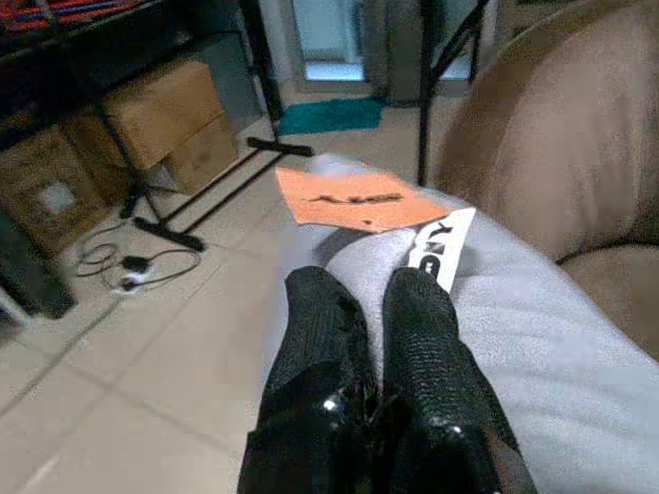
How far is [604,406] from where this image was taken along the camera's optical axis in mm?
104

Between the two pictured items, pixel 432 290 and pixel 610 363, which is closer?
pixel 432 290

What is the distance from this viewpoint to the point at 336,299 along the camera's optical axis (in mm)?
77

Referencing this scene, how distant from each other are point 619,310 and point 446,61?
0.687 metres

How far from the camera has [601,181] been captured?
0.612 meters

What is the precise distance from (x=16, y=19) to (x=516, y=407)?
4.613 feet

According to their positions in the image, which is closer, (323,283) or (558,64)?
(323,283)

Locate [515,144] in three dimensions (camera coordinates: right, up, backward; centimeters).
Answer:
(23.4, 12.9, -54.0)

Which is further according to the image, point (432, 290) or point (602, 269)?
point (602, 269)

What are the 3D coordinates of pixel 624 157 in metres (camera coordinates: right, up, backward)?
(0.416, 0.127, -0.604)

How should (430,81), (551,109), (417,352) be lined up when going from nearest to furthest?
(417,352)
(551,109)
(430,81)

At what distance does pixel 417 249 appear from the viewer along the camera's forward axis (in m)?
0.107

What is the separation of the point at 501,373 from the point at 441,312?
1.83 inches

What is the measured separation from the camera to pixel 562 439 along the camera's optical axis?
0.095 meters

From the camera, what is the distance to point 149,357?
110.9 centimetres

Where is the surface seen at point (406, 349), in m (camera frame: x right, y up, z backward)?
(0.012, -0.016, -0.067)

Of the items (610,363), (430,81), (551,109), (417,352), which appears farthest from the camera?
(430,81)

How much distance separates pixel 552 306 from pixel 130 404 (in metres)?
1.094

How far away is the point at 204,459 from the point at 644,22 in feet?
3.453

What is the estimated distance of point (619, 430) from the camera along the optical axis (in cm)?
10.2

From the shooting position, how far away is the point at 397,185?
0.459ft

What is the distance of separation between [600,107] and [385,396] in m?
0.655

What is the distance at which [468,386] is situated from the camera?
6.1 cm
